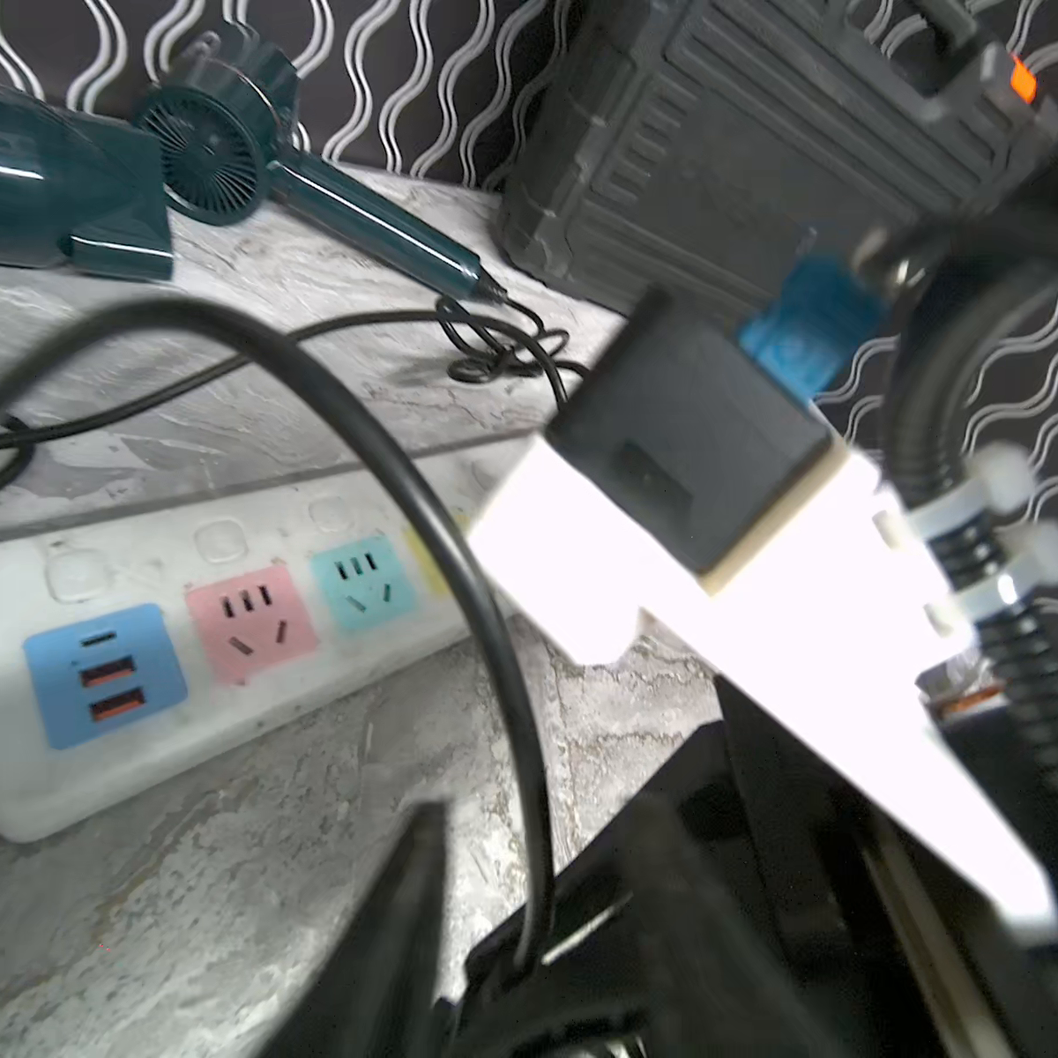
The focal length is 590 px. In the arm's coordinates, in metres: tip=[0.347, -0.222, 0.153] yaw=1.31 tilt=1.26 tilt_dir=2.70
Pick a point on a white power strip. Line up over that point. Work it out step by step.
White power strip: at (10, 771)
Where the gripper would land: (543, 834)
Error right in the image ≈ -0.095 m
Error up in the image ≈ 0.029 m
Image right, in the arm's axes = (cos(yaw), sin(yaw)) = (cos(1.31), sin(1.31)) = (0.258, 0.966)
Image up, in the arm's axes = (-sin(yaw), cos(yaw)) = (-0.966, 0.258)
Move = error right * image right + error up * image up = -0.095 * (0.258, 0.966) + 0.029 * (-0.966, 0.258) = (-0.053, -0.084) m
Goal = tip + move = (0.347, -0.222) + (-0.053, -0.084) = (0.294, -0.306) m
Length of the move = sqrt((-0.053)^2 + (-0.084)^2) = 0.099 m
Lined up before the move (within 0.02 m)? 0.099 >= 0.02, so no
